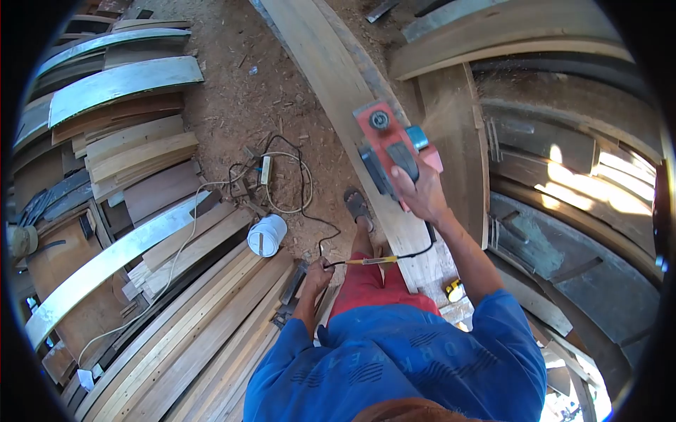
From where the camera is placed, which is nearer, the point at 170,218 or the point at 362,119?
the point at 362,119

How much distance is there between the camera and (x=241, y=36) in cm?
94.4

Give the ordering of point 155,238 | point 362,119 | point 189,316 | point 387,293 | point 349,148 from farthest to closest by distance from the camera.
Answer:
point 155,238
point 189,316
point 387,293
point 349,148
point 362,119

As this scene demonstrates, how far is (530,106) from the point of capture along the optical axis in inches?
14.70

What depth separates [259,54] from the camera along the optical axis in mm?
984

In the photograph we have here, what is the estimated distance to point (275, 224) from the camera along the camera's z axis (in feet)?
3.871

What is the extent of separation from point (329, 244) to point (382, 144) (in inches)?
38.62

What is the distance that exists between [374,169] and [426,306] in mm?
446

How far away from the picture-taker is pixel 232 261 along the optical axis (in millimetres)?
1096

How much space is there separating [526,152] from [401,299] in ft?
2.068

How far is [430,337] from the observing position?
0.278 metres

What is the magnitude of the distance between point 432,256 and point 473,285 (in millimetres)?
243

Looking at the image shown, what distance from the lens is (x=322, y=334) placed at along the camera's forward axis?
0.563 metres

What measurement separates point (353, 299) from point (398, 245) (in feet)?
0.720

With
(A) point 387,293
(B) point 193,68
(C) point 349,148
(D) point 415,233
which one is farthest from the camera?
(B) point 193,68

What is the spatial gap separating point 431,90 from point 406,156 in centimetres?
60.7

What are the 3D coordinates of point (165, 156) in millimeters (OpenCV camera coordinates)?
(-1034, -350, 959)

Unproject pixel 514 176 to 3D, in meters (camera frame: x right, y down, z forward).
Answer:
(0.665, -0.145, 0.609)

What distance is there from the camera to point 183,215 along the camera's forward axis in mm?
1105

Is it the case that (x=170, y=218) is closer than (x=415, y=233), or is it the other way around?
(x=415, y=233)

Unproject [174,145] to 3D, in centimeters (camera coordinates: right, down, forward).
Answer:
(-104.3, -44.2, 103.4)

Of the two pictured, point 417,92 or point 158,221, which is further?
point 158,221

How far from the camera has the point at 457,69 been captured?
535mm
